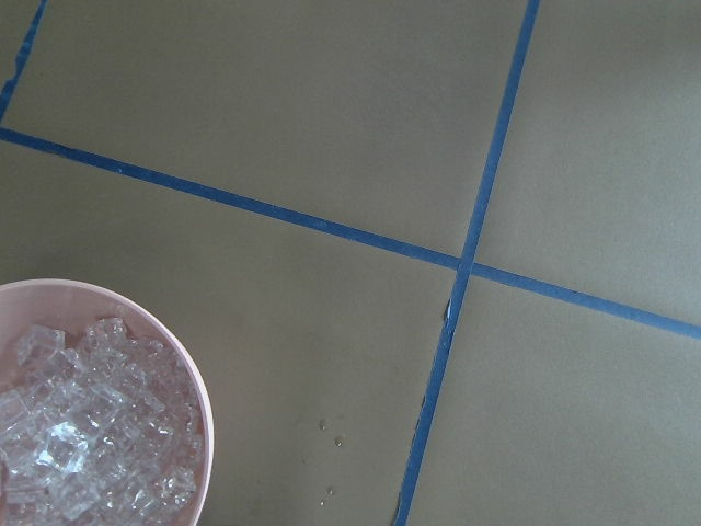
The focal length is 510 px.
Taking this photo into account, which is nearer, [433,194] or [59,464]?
[59,464]

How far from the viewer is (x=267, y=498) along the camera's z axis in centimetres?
37.6

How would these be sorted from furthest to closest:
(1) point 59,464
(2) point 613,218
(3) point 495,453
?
(2) point 613,218 > (3) point 495,453 > (1) point 59,464

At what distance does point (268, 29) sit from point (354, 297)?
242 millimetres

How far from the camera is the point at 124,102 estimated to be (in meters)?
0.42

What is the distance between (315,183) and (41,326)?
0.23m

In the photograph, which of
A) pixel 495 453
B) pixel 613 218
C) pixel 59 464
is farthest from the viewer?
pixel 613 218

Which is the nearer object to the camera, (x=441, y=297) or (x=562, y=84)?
(x=441, y=297)

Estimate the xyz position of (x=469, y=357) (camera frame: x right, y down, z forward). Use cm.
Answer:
(9.2, 7.5, 39.6)

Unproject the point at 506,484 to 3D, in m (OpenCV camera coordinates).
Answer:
(0.117, 0.169, 0.382)

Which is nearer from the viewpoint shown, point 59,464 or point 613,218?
point 59,464

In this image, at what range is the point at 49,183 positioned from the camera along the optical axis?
408 millimetres

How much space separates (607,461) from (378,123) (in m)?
0.32

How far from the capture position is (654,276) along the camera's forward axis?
410 millimetres

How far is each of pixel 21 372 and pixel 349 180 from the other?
27.6cm

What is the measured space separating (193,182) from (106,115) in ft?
0.31

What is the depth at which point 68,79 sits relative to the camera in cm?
42.2

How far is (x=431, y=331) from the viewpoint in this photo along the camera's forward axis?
39.8 centimetres

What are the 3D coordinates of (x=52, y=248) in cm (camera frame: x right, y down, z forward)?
(-23.7, -1.0, 40.1)

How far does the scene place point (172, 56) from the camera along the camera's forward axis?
428mm

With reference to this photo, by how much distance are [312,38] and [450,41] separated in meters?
0.12

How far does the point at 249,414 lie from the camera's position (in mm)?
385

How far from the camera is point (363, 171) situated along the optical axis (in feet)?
1.37
